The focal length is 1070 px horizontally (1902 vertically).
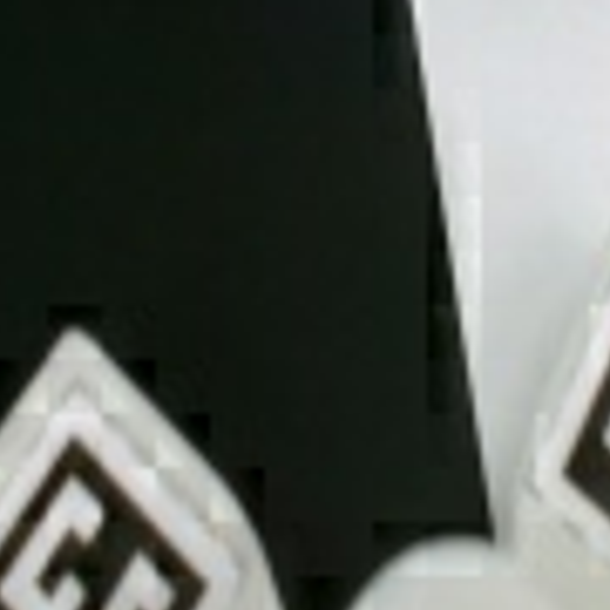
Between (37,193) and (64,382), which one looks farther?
(37,193)

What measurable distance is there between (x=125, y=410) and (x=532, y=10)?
73 mm

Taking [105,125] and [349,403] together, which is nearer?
[349,403]

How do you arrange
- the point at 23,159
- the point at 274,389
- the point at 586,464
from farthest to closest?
the point at 23,159 → the point at 274,389 → the point at 586,464

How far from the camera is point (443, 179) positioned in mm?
145

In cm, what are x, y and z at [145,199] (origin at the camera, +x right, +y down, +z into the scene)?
(-2.2, -0.8, 14.8)

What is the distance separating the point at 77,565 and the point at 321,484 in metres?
0.03

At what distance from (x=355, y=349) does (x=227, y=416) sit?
0.02 metres

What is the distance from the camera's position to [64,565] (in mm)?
112

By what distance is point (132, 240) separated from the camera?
0.15 m

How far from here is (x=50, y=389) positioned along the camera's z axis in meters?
0.12

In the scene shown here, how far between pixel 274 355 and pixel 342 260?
12 millimetres

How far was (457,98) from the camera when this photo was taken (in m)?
0.15

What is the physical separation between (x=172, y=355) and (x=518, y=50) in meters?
0.06

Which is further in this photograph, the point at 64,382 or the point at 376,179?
the point at 376,179

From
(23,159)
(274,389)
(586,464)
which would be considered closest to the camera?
(586,464)

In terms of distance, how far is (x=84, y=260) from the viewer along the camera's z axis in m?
0.14

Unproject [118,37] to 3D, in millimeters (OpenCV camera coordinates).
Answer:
(-28, -23, 164)

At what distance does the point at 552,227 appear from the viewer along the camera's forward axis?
139mm

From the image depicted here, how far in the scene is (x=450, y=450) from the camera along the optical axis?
12.7 cm

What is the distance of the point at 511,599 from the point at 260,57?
93mm

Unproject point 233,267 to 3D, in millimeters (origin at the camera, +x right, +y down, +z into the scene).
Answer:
(-9, -3, 142)

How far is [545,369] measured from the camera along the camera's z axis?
0.13m
